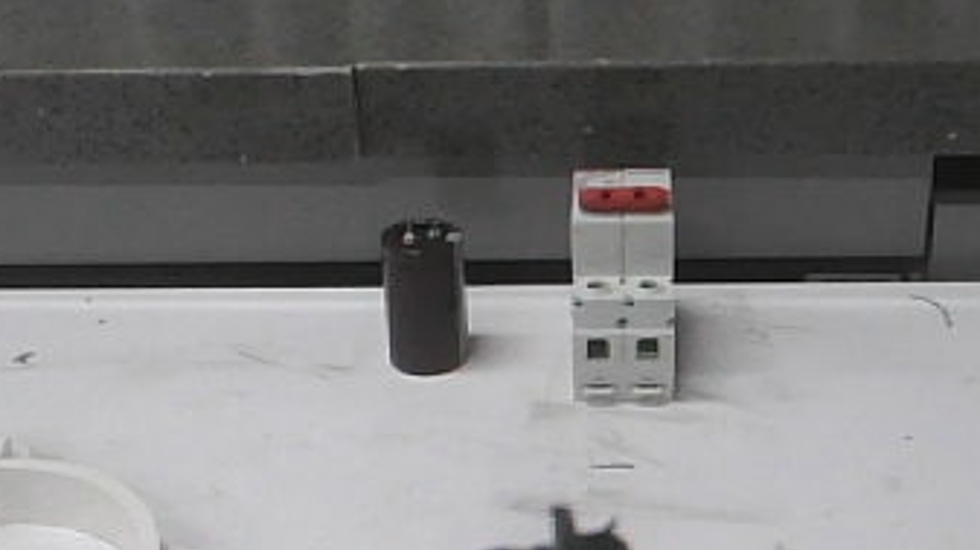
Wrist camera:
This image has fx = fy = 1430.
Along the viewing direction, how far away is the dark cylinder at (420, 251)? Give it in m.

0.514 m

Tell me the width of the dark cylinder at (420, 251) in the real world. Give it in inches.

1.1 in

